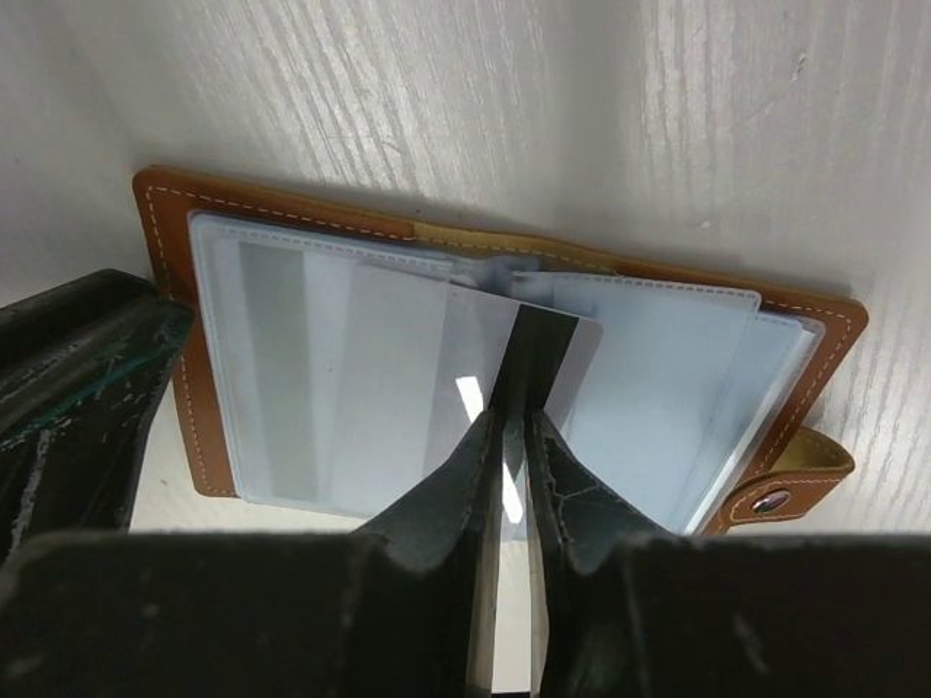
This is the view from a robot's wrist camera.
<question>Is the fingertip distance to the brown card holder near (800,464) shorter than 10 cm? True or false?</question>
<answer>true</answer>
